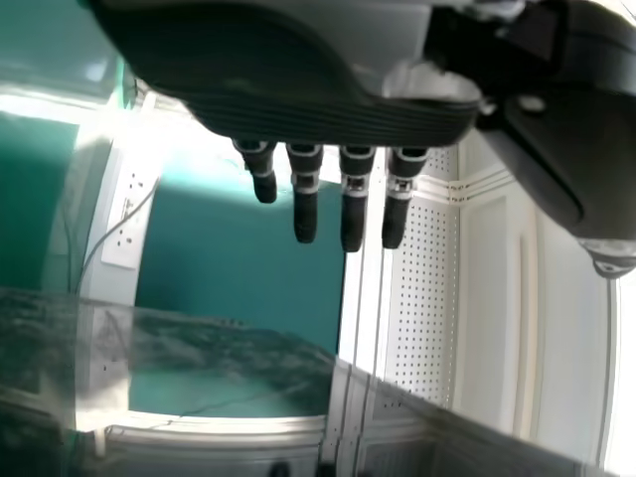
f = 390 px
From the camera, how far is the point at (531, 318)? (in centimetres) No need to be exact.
51 cm
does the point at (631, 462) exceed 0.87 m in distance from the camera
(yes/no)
no
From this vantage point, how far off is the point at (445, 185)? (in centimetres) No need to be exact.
69 cm
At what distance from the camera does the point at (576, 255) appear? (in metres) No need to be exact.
0.49 m
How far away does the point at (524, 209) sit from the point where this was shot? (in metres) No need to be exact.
0.57 m
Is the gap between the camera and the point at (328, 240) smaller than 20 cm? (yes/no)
no
